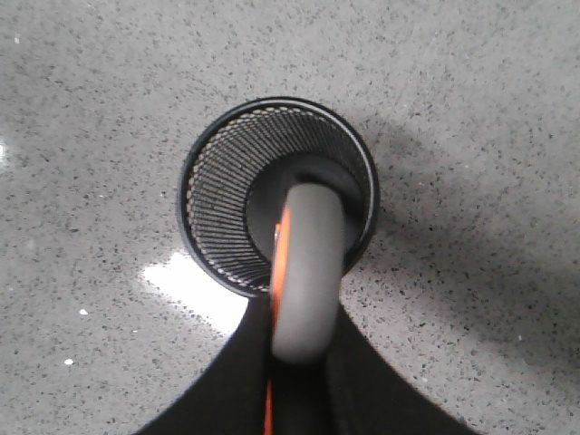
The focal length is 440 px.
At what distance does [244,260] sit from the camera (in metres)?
0.244

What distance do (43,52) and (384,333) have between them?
0.316 metres

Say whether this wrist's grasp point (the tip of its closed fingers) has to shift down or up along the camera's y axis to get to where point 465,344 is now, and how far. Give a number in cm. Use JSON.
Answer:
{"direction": "down", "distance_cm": 4.9}

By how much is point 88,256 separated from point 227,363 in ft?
0.859

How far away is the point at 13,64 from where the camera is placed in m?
0.337

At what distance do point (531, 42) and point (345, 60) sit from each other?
0.115 metres

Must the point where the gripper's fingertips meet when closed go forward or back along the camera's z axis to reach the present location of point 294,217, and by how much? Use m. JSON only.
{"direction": "back", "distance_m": 0.031}

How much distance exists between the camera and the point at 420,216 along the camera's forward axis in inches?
10.89

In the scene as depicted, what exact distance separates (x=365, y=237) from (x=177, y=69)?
203 millimetres

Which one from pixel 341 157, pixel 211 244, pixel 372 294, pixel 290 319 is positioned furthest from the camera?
pixel 372 294

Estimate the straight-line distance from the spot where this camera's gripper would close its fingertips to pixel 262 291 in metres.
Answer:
0.082

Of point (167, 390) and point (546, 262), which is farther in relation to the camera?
point (167, 390)

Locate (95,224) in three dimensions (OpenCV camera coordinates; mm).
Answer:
(-138, 11, 311)

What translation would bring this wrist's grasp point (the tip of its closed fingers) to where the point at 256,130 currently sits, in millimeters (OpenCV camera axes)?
(-19, -70, 102)

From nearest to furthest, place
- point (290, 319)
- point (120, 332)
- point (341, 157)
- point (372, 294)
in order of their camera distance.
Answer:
point (290, 319) < point (341, 157) < point (372, 294) < point (120, 332)

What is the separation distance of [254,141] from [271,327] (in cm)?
15.2

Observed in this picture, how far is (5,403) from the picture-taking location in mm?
307

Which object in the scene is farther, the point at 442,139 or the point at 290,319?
the point at 442,139

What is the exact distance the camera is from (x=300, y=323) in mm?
80

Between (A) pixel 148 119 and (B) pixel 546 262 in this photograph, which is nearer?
(B) pixel 546 262

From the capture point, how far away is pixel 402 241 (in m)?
0.277

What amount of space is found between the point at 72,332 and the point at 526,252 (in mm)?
296

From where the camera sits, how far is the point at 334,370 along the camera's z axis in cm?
7.9

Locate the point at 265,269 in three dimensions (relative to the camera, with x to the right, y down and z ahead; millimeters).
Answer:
(-16, 35, 252)

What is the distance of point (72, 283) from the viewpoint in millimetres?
309

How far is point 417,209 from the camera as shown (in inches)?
10.92

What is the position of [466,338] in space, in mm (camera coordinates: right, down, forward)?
(102, 77, 264)
